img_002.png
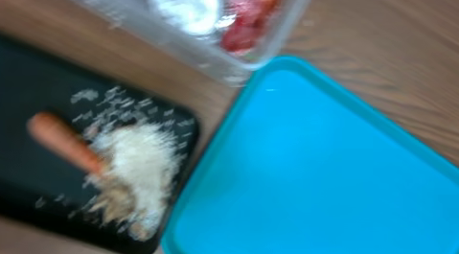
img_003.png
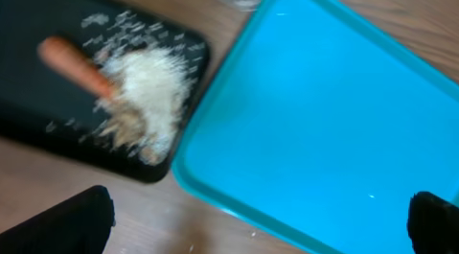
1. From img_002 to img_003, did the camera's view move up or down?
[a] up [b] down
[b]
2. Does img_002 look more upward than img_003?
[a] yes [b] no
[a]
